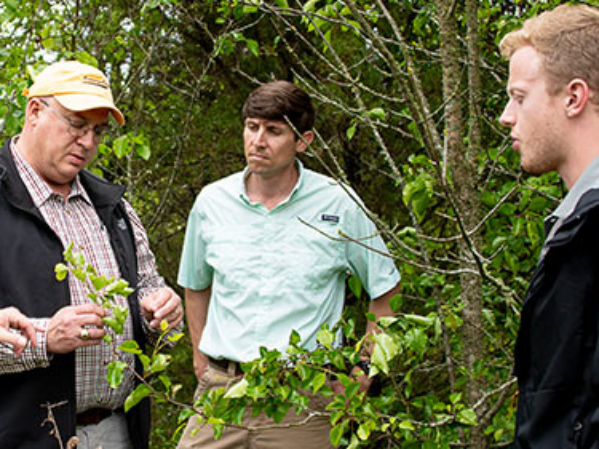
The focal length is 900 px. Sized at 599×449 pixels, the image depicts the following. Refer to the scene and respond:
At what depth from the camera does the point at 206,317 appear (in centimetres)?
389

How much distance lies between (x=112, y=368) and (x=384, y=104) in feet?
9.94

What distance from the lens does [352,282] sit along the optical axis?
12.1 ft

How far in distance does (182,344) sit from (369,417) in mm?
3102

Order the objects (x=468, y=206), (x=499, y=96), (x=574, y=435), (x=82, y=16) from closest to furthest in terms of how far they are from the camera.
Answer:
(x=574, y=435), (x=468, y=206), (x=499, y=96), (x=82, y=16)

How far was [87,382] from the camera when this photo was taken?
8.64ft

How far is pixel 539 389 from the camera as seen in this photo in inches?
77.2

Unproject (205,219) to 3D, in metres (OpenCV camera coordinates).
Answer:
(-0.39, -0.02, 3.75)

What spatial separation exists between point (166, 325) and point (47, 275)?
1.39 feet

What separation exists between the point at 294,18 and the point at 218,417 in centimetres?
337

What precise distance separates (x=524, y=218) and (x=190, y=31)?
11.7ft

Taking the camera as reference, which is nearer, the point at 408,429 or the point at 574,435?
the point at 574,435

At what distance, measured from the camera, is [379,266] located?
3563 millimetres

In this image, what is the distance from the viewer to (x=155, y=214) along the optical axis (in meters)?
5.57

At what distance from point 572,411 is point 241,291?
1.79m

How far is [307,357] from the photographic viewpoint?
7.73ft

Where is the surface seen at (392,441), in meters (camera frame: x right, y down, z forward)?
(0.26, 0.63, 2.64)

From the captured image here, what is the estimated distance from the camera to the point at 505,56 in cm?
225

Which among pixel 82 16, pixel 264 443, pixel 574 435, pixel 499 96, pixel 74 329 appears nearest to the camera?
pixel 574 435

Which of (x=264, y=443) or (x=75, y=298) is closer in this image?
(x=75, y=298)

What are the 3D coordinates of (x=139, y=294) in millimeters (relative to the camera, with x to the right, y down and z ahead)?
(-533, 234, 2971)

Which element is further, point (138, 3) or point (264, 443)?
point (138, 3)

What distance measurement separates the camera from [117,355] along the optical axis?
2718 millimetres
